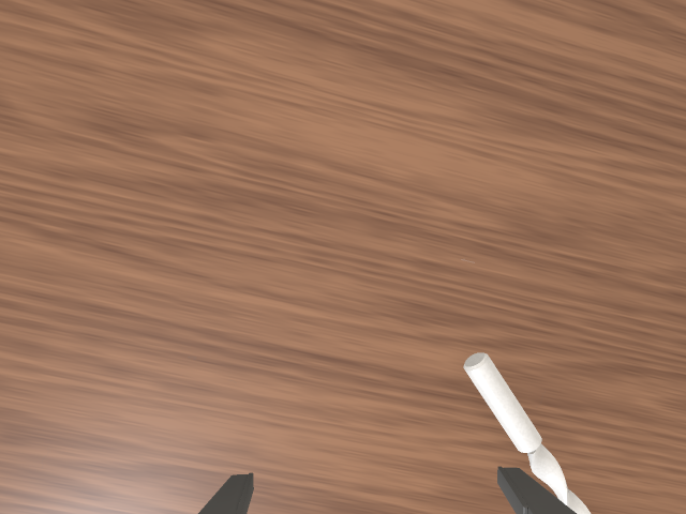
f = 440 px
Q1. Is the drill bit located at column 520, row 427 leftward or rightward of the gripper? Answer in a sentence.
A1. Horizontally, the drill bit located at column 520, row 427 is offset from the gripper to the right.

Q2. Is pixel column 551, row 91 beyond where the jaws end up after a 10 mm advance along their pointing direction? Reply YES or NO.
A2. YES

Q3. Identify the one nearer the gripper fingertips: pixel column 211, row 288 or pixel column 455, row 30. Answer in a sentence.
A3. Of pixel column 455, row 30 and pixel column 211, row 288, the fingertips are closer to pixel column 211, row 288.

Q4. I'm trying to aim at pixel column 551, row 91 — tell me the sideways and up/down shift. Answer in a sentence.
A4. Pointing the fingers straight at pixel column 551, row 91 calls for a shift of 53 mm right and 105 mm up.

